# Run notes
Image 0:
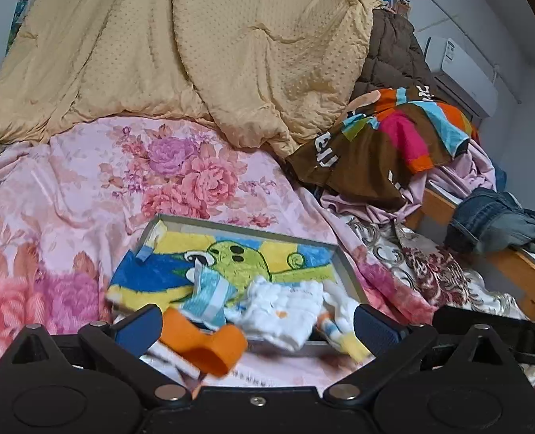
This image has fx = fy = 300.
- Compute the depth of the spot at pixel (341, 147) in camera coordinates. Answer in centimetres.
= 75.3
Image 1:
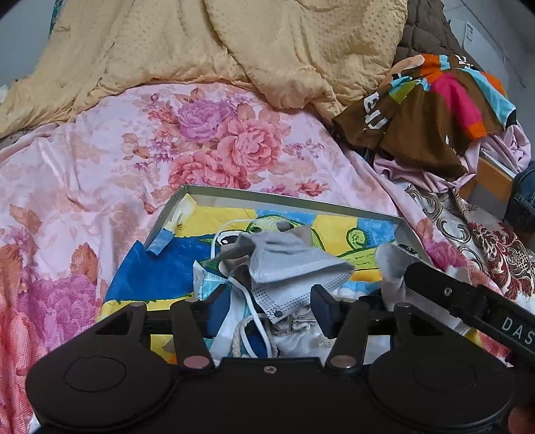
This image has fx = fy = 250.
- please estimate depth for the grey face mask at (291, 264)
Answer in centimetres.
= 17.1
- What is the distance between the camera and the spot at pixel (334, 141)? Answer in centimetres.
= 54.0
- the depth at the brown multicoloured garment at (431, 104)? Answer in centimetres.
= 40.7
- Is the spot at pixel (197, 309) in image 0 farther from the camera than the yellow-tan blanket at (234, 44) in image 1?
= No.
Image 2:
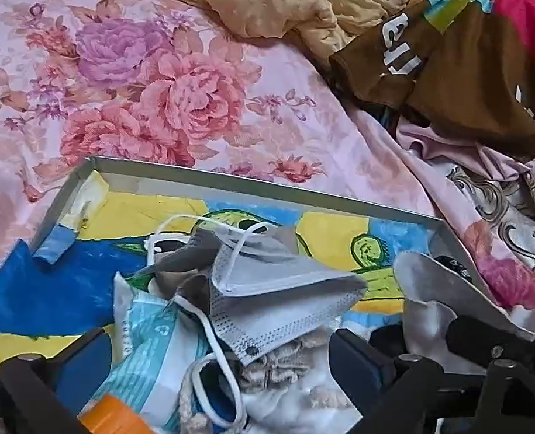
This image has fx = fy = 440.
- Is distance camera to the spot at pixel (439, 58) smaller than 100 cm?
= Yes.
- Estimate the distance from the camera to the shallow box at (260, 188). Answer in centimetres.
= 39.9
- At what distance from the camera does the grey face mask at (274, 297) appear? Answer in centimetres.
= 21.1
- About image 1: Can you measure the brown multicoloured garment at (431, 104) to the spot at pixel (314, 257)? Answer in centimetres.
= 48.6
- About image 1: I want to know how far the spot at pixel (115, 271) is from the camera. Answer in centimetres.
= 20.5
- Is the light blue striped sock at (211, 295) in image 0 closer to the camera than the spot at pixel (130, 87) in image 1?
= Yes.
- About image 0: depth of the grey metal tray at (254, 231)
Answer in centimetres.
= 55.1
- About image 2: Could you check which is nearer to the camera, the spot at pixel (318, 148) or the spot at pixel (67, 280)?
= spot at pixel (67, 280)
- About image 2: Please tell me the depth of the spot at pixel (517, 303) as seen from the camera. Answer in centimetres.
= 36.8
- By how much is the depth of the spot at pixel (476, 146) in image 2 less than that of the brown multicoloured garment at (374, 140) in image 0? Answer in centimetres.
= 16.4
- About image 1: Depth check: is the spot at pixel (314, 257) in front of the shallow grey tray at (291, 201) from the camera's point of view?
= Yes.
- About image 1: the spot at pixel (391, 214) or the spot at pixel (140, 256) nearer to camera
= spot at pixel (140, 256)
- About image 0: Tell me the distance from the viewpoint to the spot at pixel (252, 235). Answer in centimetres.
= 55.4
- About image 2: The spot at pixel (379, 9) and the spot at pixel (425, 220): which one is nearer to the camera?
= spot at pixel (425, 220)
